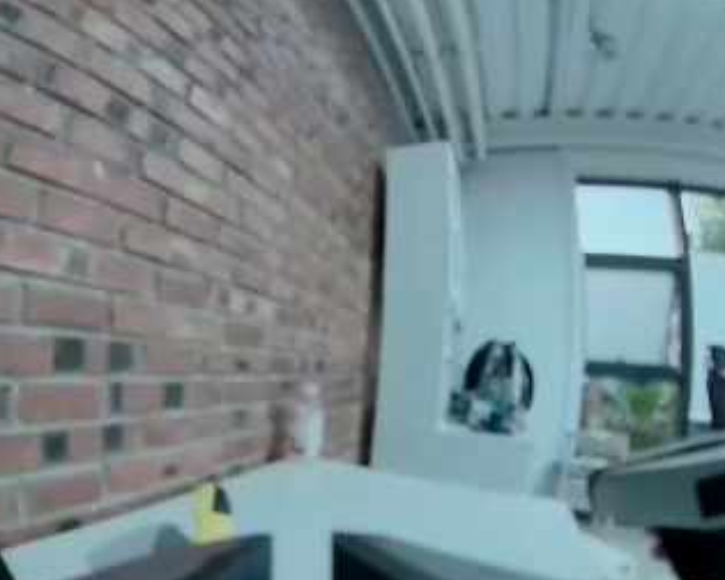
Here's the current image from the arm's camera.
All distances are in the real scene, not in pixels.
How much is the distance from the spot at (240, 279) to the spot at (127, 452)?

About 38.0 centimeters.

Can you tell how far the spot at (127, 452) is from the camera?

About 37.6 centimeters.

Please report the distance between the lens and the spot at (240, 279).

About 65.3 centimeters.

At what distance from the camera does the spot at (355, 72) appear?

About 136.3 centimeters.

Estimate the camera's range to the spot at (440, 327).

About 127.0 centimeters.

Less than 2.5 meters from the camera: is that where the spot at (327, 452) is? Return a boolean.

True

